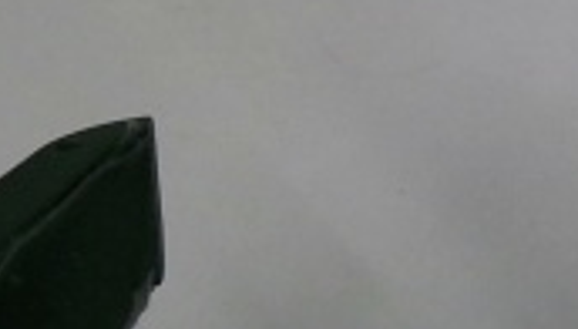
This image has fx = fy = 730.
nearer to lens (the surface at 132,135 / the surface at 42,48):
the surface at 132,135
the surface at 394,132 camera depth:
6.7 inches
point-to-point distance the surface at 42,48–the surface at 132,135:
5.3 inches
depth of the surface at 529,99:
6.6 inches
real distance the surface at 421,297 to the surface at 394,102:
2.0 inches
